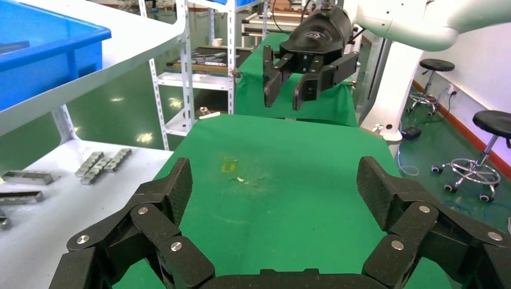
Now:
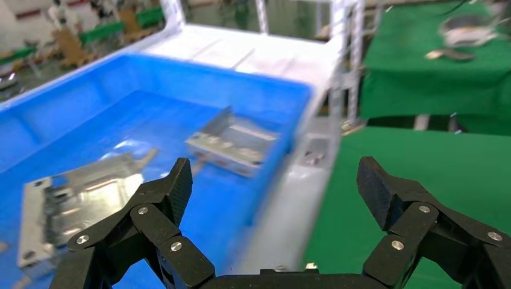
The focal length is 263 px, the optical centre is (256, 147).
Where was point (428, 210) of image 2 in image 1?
on the gripper
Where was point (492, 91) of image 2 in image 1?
[332, 101]
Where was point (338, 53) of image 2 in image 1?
[178, 33]
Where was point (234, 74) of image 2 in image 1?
[30, 8]
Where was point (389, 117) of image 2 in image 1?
hidden
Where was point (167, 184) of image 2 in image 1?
on the gripper
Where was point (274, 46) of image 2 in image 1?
[117, 16]
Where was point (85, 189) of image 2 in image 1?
out of view
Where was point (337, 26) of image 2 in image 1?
[180, 10]
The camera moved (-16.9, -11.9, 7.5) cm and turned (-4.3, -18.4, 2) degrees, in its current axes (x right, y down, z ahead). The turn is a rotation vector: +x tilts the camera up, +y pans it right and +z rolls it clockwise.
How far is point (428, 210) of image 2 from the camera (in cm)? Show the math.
In image 1: it moves with the camera, so can't triangulate
Estimated depth ≈ 10.4 cm
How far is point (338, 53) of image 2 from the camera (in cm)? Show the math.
In image 1: (178, 33)
Lens distortion: small
Without the rotation = (178, 33) rotated by (4.3, 18.4, -2) degrees = (259, 16)
Parallax in x = 259 - 338 = -79 px
Pixels from centre = 259 - 256 = 3 px
Depth = (focal length × move right - pixels from centre × move ahead) / parallax = (263 × (-16.9) - 3 × 7.5) / (-79) = (-4444.7 - 22.5) / (-79) = -4467.2 / (-79) = 56.5 cm
